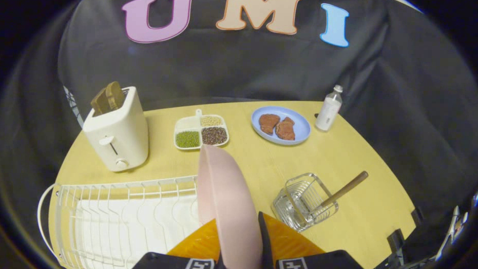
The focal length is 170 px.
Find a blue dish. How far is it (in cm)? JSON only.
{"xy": [302, 129], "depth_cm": 56.6}
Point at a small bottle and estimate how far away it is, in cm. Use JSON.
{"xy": [329, 109], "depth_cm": 52.7}
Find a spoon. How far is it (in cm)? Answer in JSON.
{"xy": [343, 190], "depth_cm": 24.0}
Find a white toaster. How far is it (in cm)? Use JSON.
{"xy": [117, 131], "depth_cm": 25.7}
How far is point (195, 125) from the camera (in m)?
0.50
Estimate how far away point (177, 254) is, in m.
0.07
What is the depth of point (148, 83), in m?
0.58
